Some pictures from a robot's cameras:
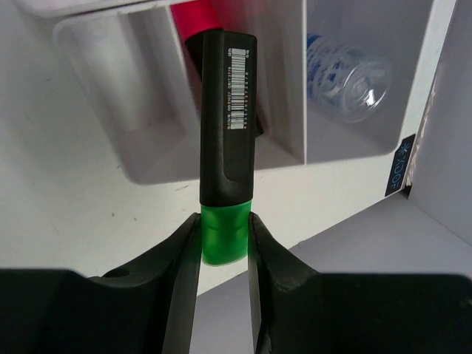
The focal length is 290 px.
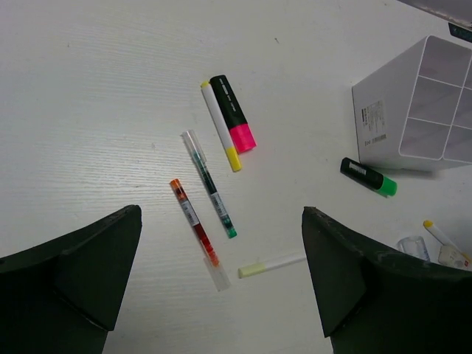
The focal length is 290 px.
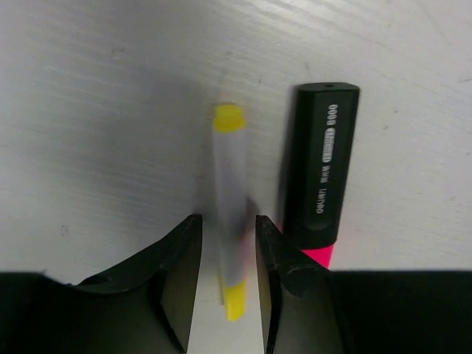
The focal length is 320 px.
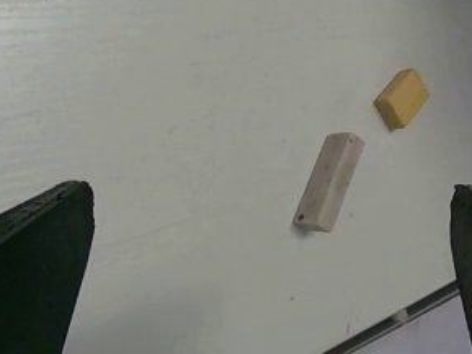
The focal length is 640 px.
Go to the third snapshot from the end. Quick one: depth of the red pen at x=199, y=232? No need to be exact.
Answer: roughly 33 cm
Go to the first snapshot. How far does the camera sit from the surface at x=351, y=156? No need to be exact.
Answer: roughly 17 cm
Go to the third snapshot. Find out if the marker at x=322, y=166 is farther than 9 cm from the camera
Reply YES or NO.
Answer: YES
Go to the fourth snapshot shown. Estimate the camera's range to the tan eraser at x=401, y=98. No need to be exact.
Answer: roughly 37 cm
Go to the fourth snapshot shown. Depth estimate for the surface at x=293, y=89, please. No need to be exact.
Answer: roughly 34 cm
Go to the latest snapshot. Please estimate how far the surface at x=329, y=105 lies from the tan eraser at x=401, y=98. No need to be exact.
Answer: roughly 5 cm
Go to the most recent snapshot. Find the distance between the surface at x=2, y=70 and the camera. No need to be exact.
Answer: roughly 26 cm
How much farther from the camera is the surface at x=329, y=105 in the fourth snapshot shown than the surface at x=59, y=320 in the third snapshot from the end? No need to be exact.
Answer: 27 cm
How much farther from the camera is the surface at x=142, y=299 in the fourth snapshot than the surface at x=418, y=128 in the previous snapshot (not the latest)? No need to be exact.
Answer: 15 cm
